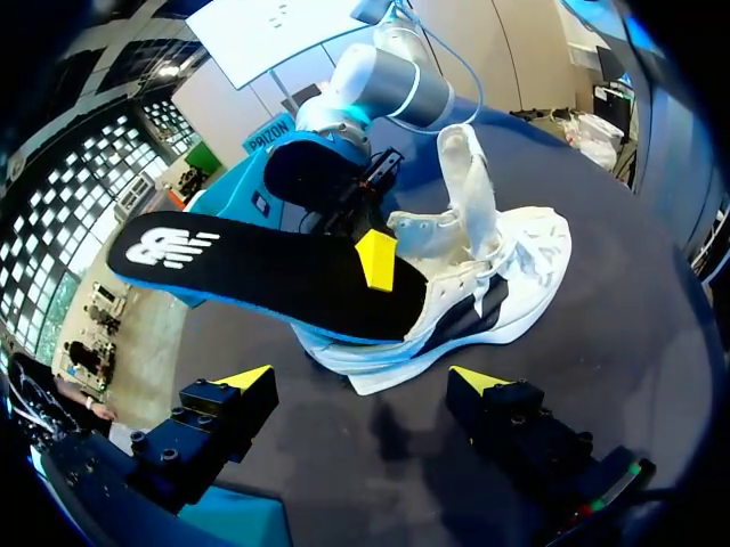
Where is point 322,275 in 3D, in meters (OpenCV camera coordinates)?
(-0.025, -0.002, 0.145)

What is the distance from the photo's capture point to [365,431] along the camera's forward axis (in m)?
0.206

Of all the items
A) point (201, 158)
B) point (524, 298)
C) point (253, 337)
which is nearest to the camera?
point (524, 298)

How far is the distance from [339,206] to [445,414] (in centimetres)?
21.3

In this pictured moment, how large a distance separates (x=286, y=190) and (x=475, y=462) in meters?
0.298

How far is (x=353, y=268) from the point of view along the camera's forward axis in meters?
0.161

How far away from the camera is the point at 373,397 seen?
224 mm

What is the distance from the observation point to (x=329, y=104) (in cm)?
26.9

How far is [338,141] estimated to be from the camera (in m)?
0.235

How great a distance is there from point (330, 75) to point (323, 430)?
233.5 cm

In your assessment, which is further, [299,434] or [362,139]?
[362,139]

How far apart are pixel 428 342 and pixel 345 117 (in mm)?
276

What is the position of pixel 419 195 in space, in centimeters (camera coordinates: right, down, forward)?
(9.2, -13.7, 37.2)

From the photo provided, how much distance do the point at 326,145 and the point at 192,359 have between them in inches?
18.80

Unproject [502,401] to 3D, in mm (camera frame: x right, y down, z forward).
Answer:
(45, 40, 61)

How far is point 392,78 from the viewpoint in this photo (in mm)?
233

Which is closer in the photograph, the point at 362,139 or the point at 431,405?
the point at 431,405

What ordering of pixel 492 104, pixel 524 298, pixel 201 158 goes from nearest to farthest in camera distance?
1. pixel 524 298
2. pixel 492 104
3. pixel 201 158

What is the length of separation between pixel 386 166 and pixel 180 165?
749.6 cm

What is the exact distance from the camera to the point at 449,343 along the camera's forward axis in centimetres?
19.3

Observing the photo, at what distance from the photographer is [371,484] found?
0.553 feet

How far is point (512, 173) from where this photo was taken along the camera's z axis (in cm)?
31.2
